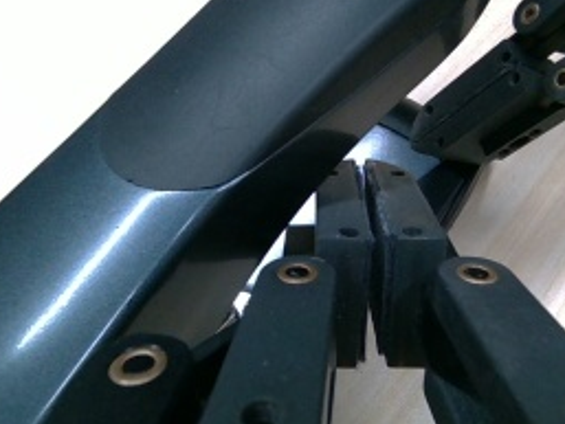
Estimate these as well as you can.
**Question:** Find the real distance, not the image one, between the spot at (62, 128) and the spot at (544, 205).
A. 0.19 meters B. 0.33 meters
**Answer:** A. 0.19 meters

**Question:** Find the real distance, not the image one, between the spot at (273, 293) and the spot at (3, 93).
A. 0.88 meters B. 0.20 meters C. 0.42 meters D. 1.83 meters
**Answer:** B. 0.20 meters

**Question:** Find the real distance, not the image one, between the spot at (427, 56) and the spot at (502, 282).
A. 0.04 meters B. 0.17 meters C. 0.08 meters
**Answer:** A. 0.04 meters

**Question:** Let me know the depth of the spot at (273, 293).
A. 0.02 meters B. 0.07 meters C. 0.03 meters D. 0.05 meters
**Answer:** B. 0.07 meters

